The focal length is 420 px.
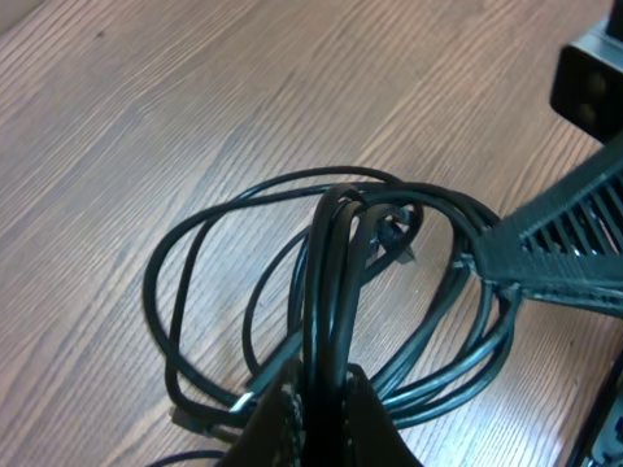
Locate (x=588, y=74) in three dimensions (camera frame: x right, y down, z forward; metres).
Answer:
(0.118, -0.068, 0.173)

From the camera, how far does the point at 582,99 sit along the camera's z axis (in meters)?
0.18

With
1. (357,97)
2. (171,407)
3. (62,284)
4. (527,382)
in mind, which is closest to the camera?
(171,407)

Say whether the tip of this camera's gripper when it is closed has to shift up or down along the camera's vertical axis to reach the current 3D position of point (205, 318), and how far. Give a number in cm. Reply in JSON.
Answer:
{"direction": "down", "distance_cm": 4.9}

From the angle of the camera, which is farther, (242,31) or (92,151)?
(242,31)

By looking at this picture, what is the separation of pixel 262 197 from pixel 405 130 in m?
0.18

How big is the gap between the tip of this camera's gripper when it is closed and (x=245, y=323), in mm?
335

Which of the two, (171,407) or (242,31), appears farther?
(242,31)

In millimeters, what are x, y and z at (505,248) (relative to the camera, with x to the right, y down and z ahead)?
(67, 5, 142)

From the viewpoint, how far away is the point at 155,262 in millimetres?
421

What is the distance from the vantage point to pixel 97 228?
0.42 m

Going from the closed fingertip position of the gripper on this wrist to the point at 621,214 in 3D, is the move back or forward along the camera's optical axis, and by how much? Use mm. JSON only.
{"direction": "forward", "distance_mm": 34}

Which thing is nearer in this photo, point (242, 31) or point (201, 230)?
point (201, 230)

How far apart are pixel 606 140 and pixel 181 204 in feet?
1.21

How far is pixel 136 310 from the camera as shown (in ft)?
1.35

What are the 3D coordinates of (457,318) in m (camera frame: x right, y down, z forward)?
(0.156, 0.091, 0.443)

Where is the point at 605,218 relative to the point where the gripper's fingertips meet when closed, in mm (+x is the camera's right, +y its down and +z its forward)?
(92, -39, 36)

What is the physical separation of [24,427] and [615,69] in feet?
1.61

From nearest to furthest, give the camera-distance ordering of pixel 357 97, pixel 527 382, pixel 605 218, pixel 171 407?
pixel 605 218, pixel 171 407, pixel 527 382, pixel 357 97

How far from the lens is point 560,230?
5.38 inches

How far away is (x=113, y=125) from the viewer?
451 mm

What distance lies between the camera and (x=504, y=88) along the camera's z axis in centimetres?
51.6

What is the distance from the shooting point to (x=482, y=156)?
0.49 meters

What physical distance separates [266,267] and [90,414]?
0.20 m

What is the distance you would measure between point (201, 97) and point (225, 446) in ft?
1.17

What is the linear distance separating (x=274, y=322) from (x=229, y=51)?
12.18 inches

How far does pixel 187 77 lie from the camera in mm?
473
